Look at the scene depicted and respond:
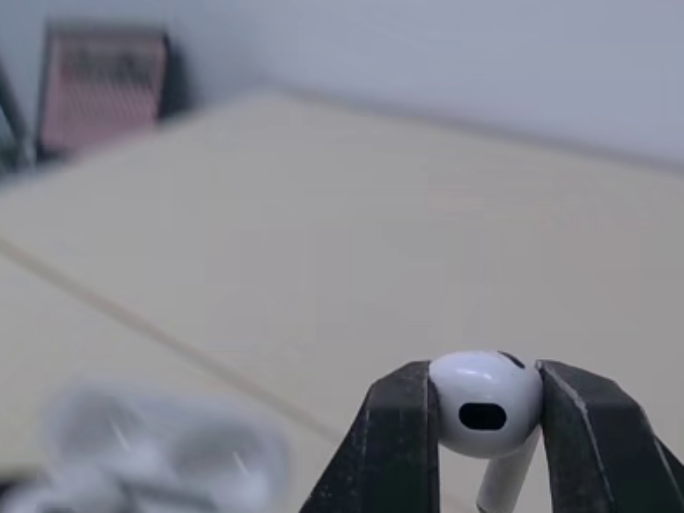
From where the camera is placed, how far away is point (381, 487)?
0.215 ft

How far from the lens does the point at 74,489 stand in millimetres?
148

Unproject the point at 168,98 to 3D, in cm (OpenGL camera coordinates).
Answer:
(-24.9, 22.8, -105.2)

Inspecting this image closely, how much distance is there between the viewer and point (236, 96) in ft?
2.894

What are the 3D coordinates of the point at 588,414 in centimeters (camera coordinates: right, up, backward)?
(2.8, -1.8, -7.4)

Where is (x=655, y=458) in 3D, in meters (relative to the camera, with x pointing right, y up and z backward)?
(0.033, -0.021, -0.067)

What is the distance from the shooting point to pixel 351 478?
0.068 meters

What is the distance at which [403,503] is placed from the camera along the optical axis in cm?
6.4

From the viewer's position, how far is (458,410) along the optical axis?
0.293ft

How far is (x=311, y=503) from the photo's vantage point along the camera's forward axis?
68 mm

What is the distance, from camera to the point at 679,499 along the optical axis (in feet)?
0.201

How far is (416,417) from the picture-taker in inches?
2.95
